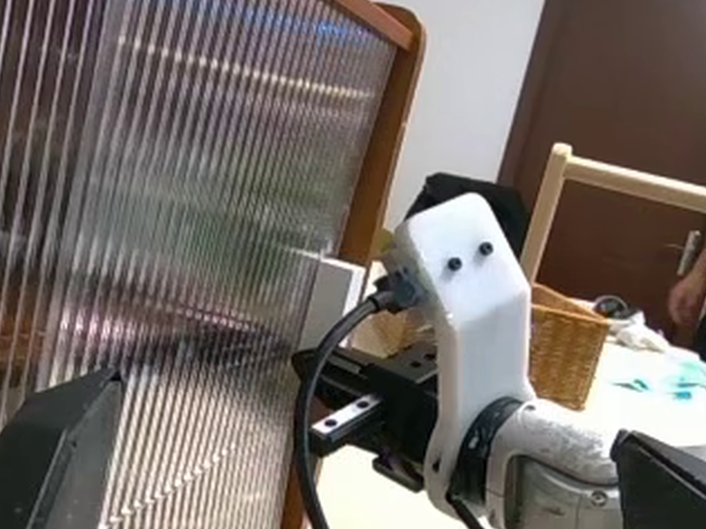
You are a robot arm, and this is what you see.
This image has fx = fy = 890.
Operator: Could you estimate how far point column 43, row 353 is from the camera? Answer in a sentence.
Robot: The depth is 25 cm.
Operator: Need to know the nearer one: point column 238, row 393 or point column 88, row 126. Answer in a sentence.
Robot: Point column 88, row 126 is nearer the lens.
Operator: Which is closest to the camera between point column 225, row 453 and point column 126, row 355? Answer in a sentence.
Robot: That's point column 126, row 355.
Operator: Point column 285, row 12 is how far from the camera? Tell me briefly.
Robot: 32 cm from the camera.
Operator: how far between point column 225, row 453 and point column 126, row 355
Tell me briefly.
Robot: Somewhere around 10 cm.
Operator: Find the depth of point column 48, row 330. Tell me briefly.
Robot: 24 cm or so.
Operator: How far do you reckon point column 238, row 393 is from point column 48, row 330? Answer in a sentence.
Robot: It's about 12 cm.
